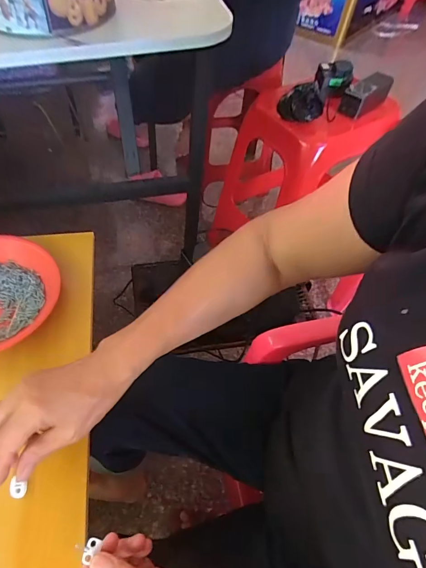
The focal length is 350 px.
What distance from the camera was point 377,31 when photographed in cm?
240.4

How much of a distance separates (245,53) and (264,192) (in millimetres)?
447

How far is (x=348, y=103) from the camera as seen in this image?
0.921 m

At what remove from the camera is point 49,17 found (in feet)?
1.694

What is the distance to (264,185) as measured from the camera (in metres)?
1.323

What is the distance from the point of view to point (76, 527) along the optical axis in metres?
0.278

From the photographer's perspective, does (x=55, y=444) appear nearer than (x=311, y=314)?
Yes

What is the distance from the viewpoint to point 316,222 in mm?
346

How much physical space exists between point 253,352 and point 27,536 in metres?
0.363

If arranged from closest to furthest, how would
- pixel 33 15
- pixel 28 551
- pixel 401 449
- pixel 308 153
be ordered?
pixel 401 449 → pixel 28 551 → pixel 33 15 → pixel 308 153

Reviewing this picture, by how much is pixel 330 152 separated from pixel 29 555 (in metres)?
0.927

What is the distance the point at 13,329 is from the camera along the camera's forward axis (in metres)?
0.394

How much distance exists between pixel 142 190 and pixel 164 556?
63.1 cm

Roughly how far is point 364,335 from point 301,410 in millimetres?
171

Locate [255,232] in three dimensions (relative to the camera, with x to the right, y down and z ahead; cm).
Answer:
(3.9, -4.4, 37.0)

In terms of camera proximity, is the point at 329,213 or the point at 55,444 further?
the point at 329,213

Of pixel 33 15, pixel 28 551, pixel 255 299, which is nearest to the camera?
pixel 28 551

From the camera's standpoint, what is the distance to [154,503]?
722mm

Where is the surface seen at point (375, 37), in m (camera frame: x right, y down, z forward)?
(0.868, -1.303, 2.413)

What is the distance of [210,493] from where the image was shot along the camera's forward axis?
74.5cm

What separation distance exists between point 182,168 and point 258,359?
1.093 meters

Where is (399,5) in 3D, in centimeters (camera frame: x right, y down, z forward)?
(97.0, -143.8, 240.2)

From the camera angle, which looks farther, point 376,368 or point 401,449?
point 376,368
